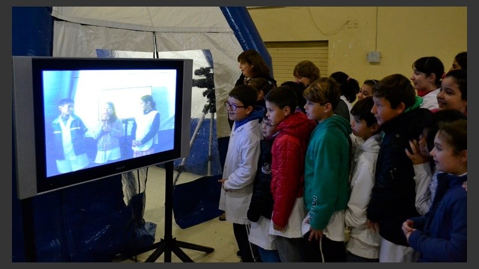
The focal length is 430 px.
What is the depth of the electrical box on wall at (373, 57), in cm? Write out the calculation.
Edges: (366, 57), (381, 57)
Real span ≈ 21.6 cm
Apparent span = 381 − 366 = 15 px
Distance from the camera = focal length × real span ÷ apparent span = 430 × 21.6 ÷ 15 = 619.2 cm
